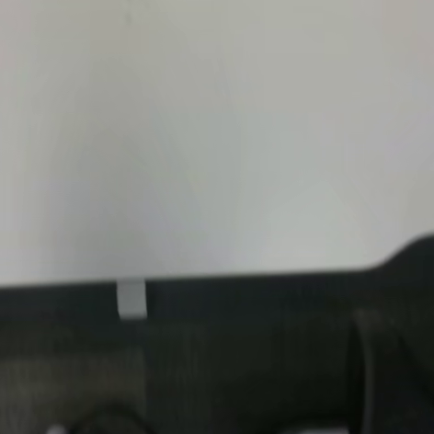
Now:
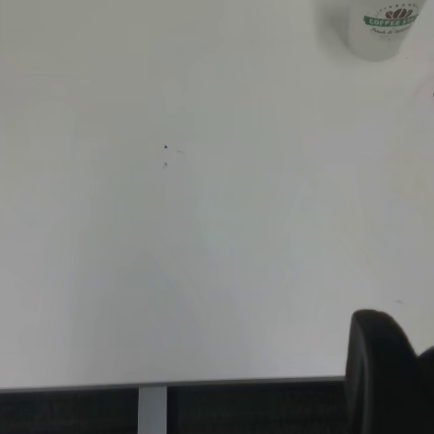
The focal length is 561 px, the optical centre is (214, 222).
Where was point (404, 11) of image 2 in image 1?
out of view
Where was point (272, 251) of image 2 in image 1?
[251, 135]
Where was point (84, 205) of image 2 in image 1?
[36, 79]
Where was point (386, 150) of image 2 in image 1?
[383, 11]
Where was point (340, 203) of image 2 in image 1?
[328, 78]
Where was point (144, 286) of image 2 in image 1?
[112, 175]
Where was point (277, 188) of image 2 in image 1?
[258, 60]
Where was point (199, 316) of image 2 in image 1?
[172, 208]
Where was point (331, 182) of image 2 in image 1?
[319, 52]
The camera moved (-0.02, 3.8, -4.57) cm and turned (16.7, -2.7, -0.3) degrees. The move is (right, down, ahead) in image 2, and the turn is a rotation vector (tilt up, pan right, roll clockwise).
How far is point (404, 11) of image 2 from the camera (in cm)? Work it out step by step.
In image 1: out of view, so can't triangulate
Depth ≈ 55.5 cm
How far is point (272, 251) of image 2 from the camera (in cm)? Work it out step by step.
In image 1: (251, 135)
Lens distortion: small
Corrected for the turn = (251, 135) rotated by (-16.7, 2.7, 0.3) degrees = (278, 300)
Shift in y = 300 − 251 = 49 px
Pixels from centre = 300 − 222 = 78 px
Depth = (focal length × move down − pixels from centre × move ahead) / shift = (561 × 3.8 − 78 × (-4.57)) / 49 = (2131.8 − (-356.46)) / 49 = 2488.26 / 49 = 50.8 cm
